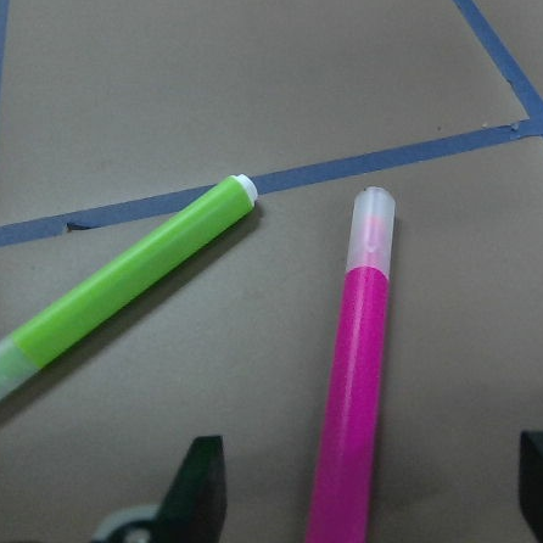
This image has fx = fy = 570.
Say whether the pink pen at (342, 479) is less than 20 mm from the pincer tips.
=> yep
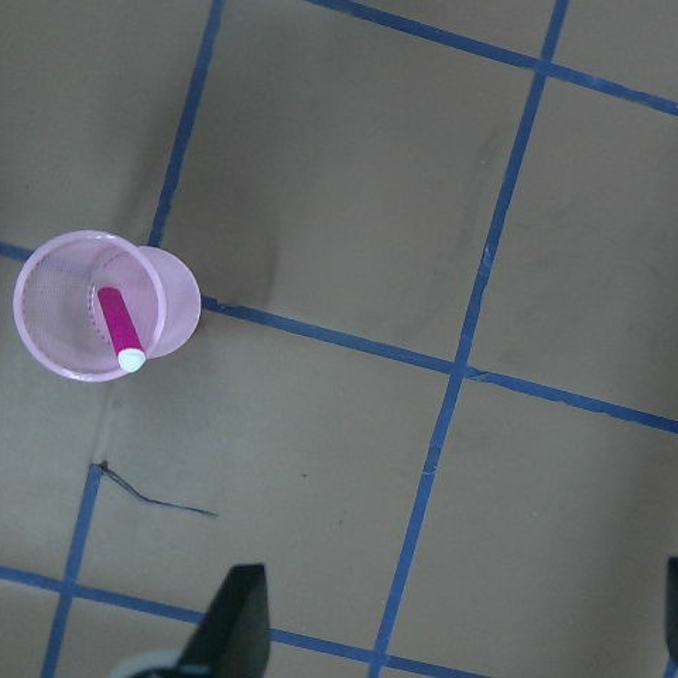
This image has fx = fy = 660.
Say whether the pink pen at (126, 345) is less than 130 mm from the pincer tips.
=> nope
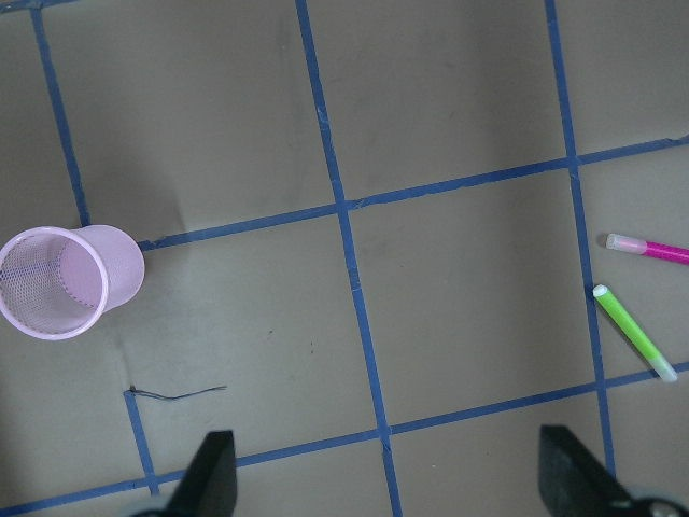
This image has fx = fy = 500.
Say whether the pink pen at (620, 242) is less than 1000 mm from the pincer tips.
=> yep
